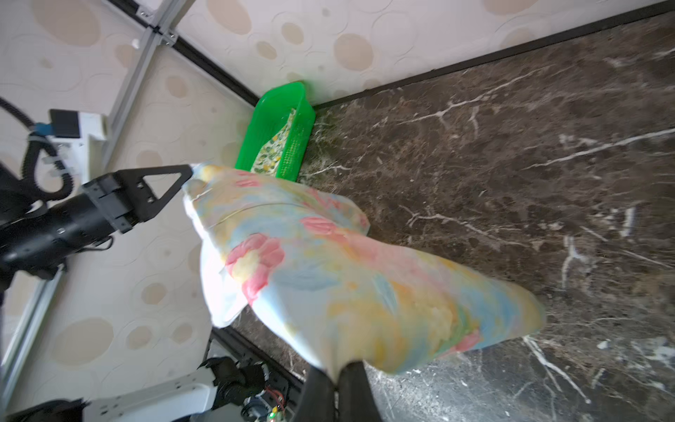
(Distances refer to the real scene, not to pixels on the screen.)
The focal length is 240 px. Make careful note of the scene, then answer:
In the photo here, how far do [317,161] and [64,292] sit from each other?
2.217ft

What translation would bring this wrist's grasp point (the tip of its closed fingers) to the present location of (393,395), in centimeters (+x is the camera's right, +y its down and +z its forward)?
(10.1, 26.0, 32.8)

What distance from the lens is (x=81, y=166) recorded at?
11.18 inches

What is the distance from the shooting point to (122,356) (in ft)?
2.07

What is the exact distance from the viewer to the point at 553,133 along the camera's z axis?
0.38 metres

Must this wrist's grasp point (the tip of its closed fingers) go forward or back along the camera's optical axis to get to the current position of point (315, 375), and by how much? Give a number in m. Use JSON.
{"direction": "back", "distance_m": 0.024}

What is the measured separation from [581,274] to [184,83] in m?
0.99

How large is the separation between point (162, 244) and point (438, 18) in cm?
87.5

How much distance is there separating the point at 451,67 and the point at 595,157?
0.32 metres

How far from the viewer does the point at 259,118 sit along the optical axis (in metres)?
0.85

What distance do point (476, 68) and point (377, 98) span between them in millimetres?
234

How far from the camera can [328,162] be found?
68.5 centimetres

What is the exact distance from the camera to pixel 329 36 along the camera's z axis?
0.57 meters

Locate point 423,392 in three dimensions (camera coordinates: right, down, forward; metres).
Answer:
(0.144, 0.287, 0.396)

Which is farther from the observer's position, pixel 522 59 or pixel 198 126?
pixel 198 126

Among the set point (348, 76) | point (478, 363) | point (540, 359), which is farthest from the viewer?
point (348, 76)

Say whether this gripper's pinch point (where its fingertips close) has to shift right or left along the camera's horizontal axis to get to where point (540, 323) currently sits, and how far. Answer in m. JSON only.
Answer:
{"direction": "right", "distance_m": 0.285}

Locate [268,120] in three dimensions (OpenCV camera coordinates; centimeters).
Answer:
(-25.7, -30.8, 87.2)

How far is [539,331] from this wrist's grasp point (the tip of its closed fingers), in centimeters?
38.7

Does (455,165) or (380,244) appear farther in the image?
(455,165)

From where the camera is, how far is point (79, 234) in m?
0.28

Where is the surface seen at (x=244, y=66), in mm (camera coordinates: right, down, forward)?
(-291, -418, 737)

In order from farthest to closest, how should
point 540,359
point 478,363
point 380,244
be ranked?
point 478,363 → point 540,359 → point 380,244

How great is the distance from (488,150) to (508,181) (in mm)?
66

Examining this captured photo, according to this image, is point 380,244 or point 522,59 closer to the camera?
point 380,244

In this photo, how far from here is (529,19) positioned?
0.43 metres

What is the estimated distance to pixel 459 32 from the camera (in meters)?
0.49
